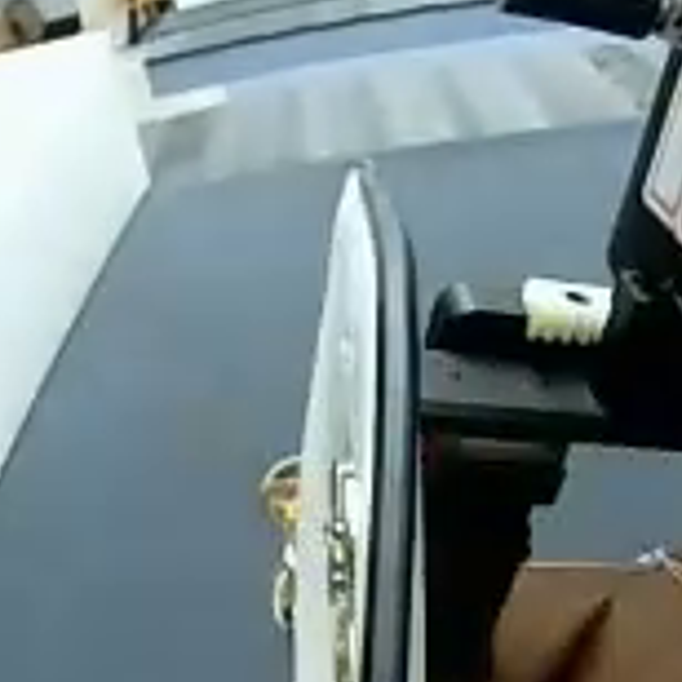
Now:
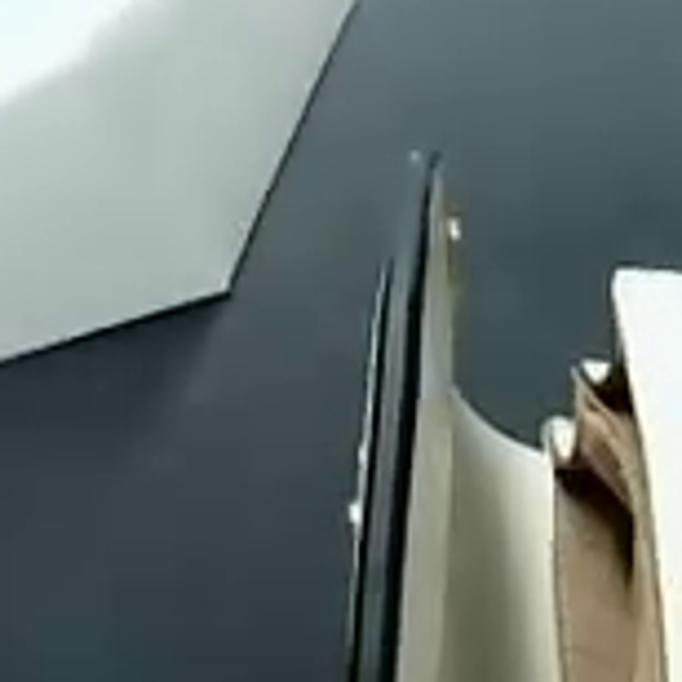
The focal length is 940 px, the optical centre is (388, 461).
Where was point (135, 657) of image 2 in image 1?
out of view
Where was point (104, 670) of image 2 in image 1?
out of view
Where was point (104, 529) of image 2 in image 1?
out of view
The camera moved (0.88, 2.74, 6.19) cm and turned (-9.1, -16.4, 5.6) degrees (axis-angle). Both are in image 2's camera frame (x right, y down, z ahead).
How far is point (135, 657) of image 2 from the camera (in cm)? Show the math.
Match in image 1: out of view, so can't triangulate
Depth: about 33.9 cm
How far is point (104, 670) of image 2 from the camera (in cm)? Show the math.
Match in image 1: out of view, so can't triangulate
Depth: about 34.1 cm
